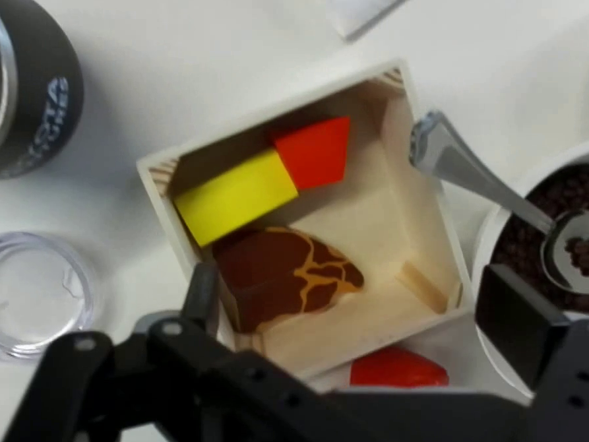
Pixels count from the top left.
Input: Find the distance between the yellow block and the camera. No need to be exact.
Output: 25 centimetres
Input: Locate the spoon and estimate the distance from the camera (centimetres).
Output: (479, 175), 23 centimetres
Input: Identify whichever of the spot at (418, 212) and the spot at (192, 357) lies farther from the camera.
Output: the spot at (418, 212)
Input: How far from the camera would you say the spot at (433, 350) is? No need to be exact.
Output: 33 centimetres
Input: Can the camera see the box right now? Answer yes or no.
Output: yes
